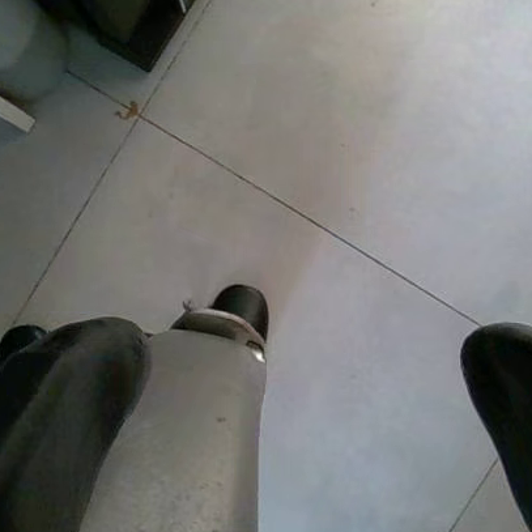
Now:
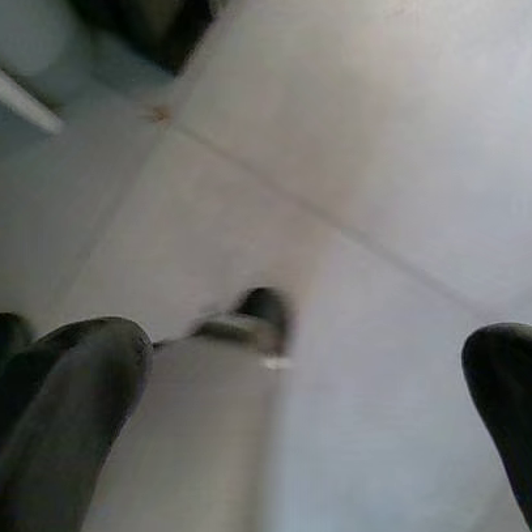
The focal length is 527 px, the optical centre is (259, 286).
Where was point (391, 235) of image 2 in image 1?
[367, 233]
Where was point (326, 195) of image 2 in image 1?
[300, 192]
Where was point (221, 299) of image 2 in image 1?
[198, 295]
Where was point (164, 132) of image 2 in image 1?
[136, 129]
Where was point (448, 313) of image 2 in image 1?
[426, 312]
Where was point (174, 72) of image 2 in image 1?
[147, 68]
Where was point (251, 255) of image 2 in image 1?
[225, 254]
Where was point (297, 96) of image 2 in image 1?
[271, 90]
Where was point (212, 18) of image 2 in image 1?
[184, 13]
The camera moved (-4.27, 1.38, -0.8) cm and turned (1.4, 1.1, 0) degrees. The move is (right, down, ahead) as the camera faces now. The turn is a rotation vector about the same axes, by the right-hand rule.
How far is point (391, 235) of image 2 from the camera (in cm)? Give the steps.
Same point in image 1: (367, 233)
Lens distortion: small
With the camera's turn undone = (367, 233) rotated by (-1.4, -1.1, 0) degrees = (356, 246)
Shift in x = 356 − 391 = -35 px
Pixels from centre = 356 − 259 = 97 px
Depth = (focal length × move right − pixels from centre × move ahead) ÷ shift = (527 × (-4.27) − 97 × (-0.8)) ÷ (-35) = (-2250.29 − (-77.6)) ÷ (-35) = -2172.69 ÷ (-35) = 62.1 cm
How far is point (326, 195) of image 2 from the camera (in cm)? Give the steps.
Same point in image 1: (300, 192)
Lens distortion: small
With the camera's turn undone = (300, 192) rotated by (-1.4, -1.1, 0) degrees = (290, 205)
Shift in x = 290 − 326 = -36 px
Pixels from centre = 290 − 259 = 31 px
Depth = (focal length × move right − pixels from centre × move ahead) ÷ shift = (527 × (-4.27) − 31 × (-0.8)) ÷ (-36) = (-2250.29 − (-24.8)) ÷ (-36) = -2225.49 ÷ (-36) = 61.8 cm
